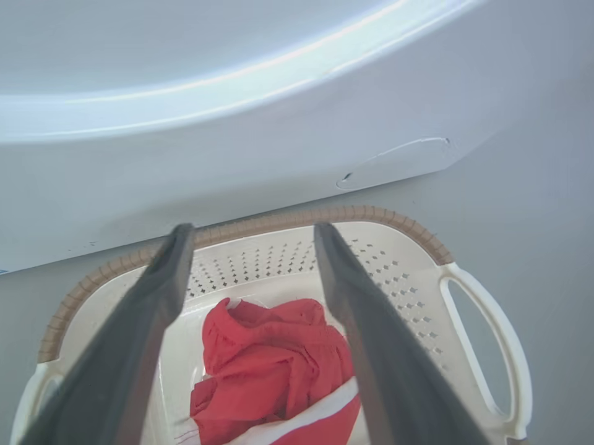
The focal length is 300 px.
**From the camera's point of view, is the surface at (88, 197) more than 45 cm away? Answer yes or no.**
No.

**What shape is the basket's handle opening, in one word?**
Oval

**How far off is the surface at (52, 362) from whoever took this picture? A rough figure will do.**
18 cm.

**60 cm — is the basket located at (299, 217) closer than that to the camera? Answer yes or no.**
Yes.

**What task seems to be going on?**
Handling laundry

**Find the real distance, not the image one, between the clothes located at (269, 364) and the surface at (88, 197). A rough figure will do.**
21 cm.

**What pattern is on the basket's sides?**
The basket's sides have rows of small holes.

